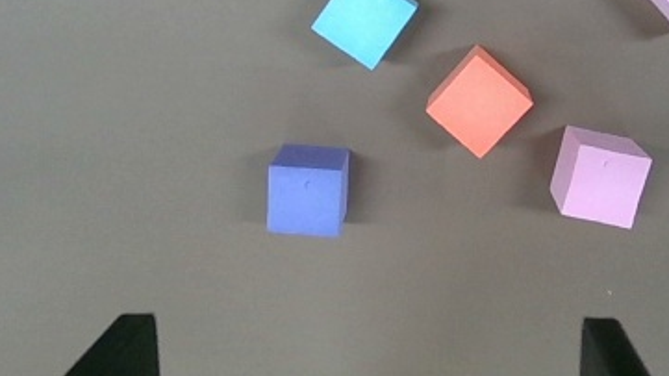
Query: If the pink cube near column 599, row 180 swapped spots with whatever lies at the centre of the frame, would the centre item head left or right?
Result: right
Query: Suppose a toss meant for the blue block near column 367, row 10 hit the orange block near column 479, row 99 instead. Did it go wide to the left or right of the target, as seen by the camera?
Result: right
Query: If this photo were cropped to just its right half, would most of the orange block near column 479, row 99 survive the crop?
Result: yes
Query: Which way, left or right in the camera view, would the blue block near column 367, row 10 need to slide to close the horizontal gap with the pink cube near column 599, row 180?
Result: right
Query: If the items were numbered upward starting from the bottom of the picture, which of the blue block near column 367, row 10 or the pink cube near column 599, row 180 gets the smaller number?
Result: the pink cube
